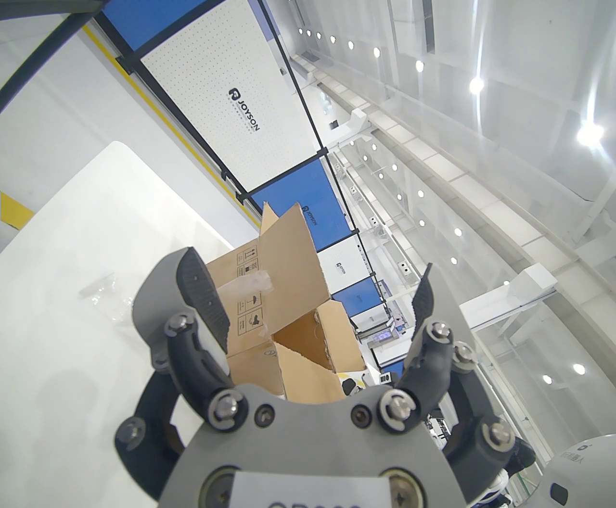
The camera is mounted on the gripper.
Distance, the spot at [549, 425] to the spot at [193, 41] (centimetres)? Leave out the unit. 929.7
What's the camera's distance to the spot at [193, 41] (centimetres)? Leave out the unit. 170.1
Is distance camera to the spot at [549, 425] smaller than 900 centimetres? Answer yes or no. yes
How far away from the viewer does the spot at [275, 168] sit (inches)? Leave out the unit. 102.2
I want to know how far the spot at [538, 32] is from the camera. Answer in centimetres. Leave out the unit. 289.8
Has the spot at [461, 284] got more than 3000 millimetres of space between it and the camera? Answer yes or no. yes
